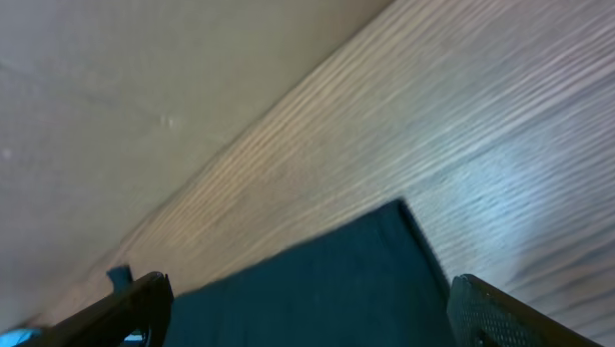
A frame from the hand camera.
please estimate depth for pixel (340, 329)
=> I'd estimate 11.8 in.
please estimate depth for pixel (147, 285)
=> I'd estimate 3.3 in.
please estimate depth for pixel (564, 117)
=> I'd estimate 9.0 in.
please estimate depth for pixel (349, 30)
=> I'd estimate 13.1 in.
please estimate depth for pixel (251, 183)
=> I'd estimate 15.2 in.
